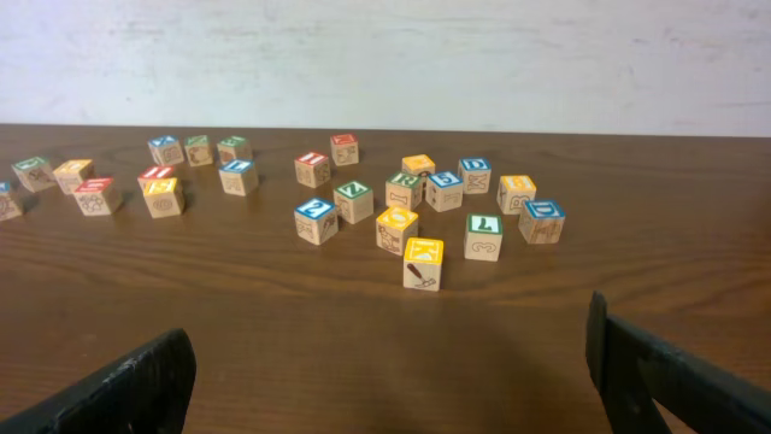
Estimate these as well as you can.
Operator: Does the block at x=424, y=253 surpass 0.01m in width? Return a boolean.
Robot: true
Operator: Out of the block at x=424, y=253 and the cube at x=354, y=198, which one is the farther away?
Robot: the cube
